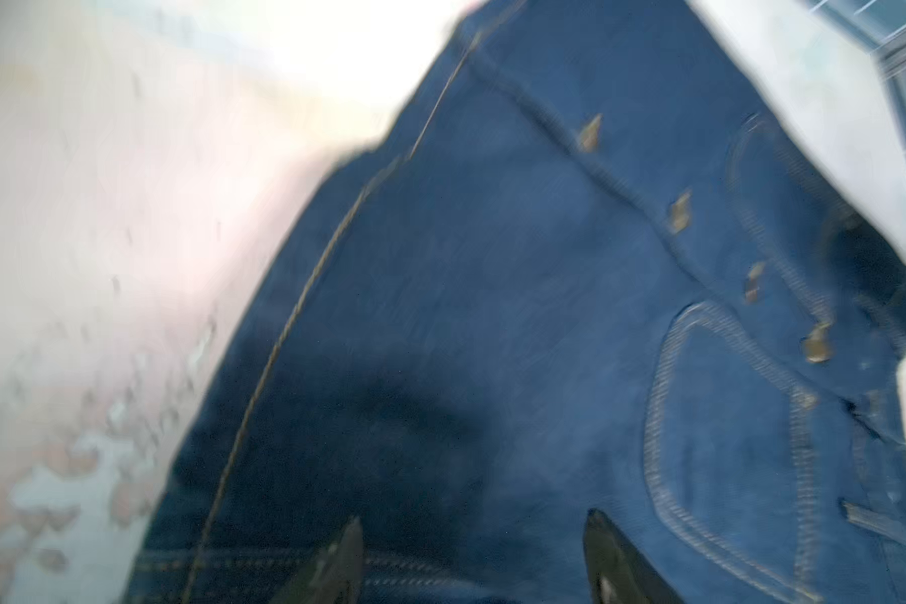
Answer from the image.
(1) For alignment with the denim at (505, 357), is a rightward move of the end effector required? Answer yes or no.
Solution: yes
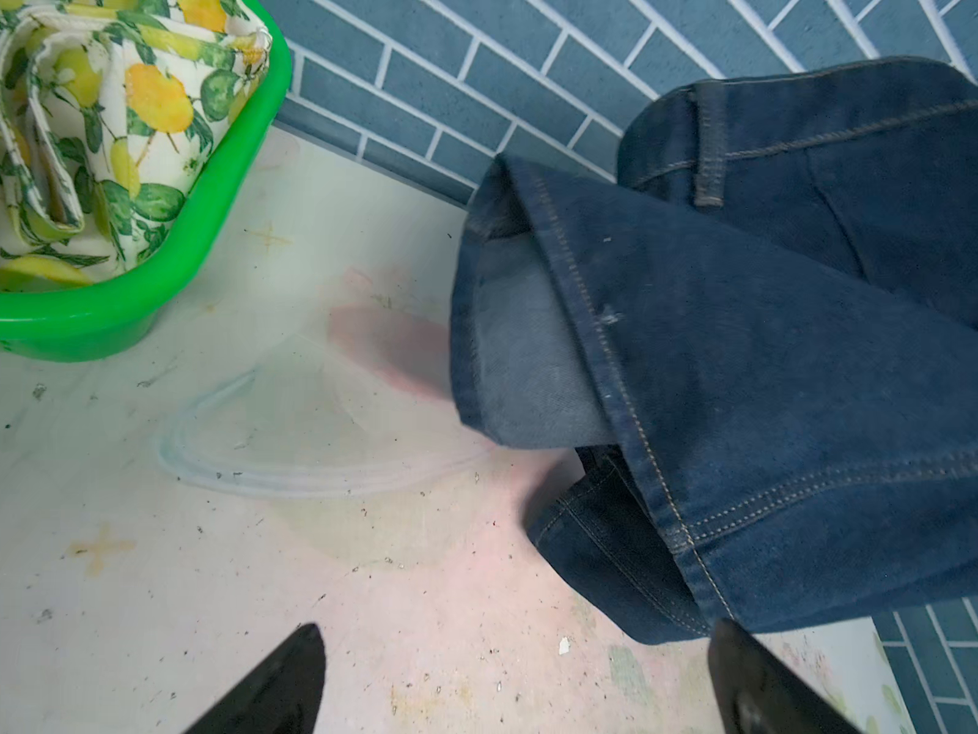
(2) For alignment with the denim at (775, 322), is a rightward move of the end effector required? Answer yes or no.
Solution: yes
